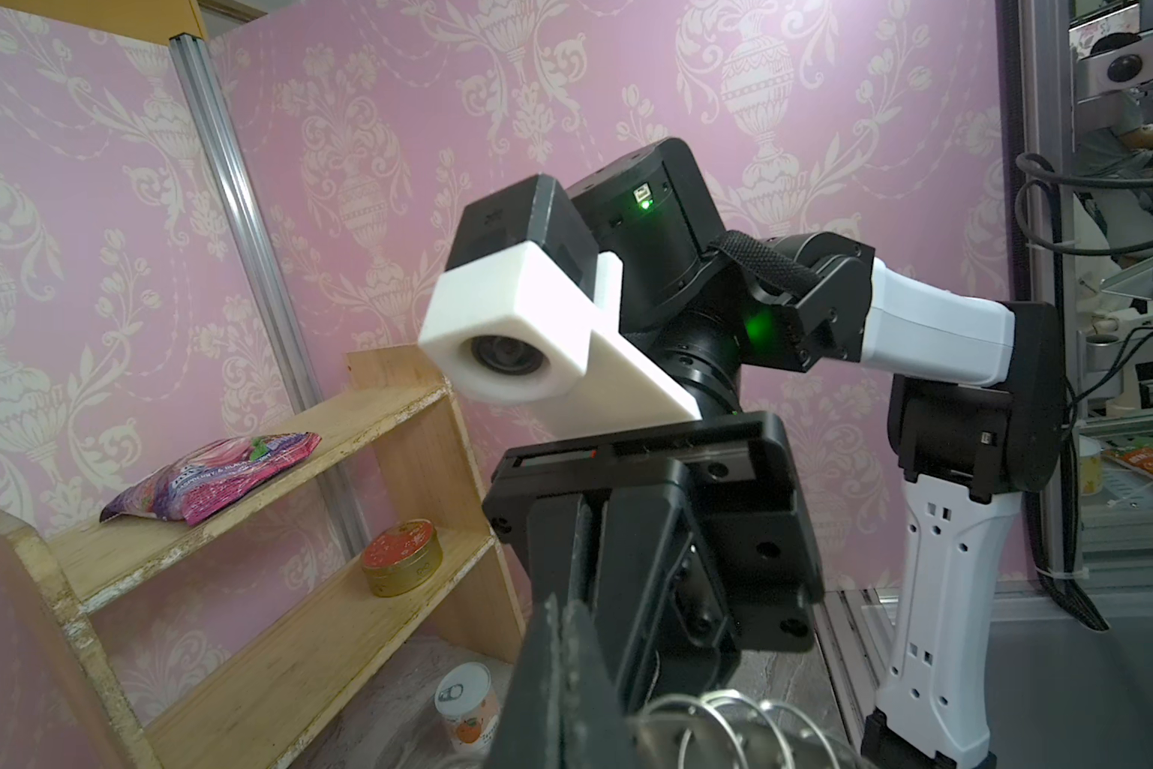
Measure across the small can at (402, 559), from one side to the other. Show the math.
Physical size ≈ 8.6 cm
Opposite edges: (391, 527), (413, 588)
Size in pixels = √((413 - 391)² + (588 - 527)²) = 65 px
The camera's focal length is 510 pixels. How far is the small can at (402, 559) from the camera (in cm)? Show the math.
Depth = focal length × physical size / size in pixels = 510 × 8.6 / 65 = 67.5 cm
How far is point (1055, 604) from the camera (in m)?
0.625
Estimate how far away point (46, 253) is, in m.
0.548
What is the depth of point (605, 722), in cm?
6.6
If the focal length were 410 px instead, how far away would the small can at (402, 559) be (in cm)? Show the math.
Depth = focal length × physical size / size in pixels = 410 × 8.6 / 65 = 54.2 cm
